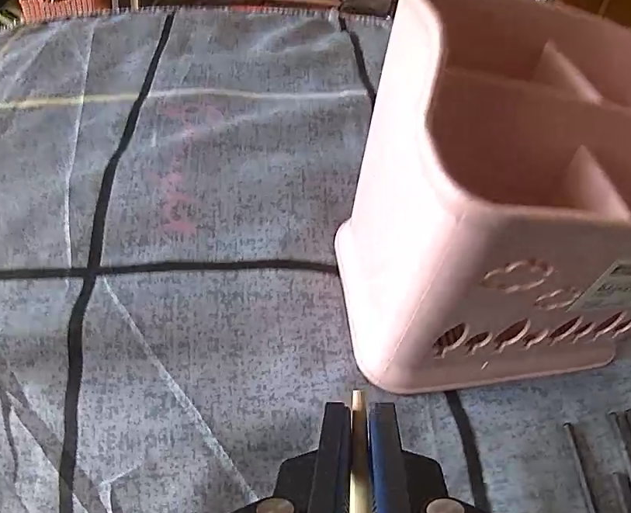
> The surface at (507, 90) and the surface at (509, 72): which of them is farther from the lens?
I'd go with the surface at (509, 72).
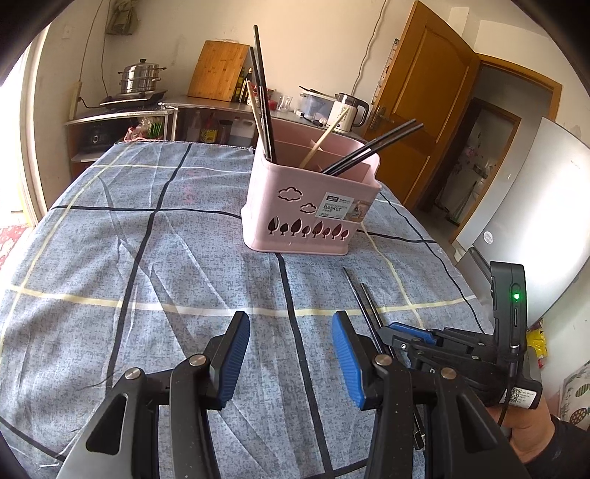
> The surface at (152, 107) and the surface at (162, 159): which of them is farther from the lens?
I'd go with the surface at (152, 107).
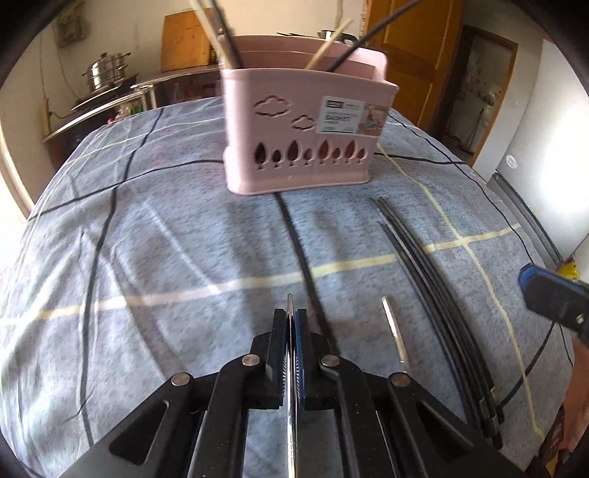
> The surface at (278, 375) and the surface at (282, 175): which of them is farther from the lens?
I'd go with the surface at (282, 175).
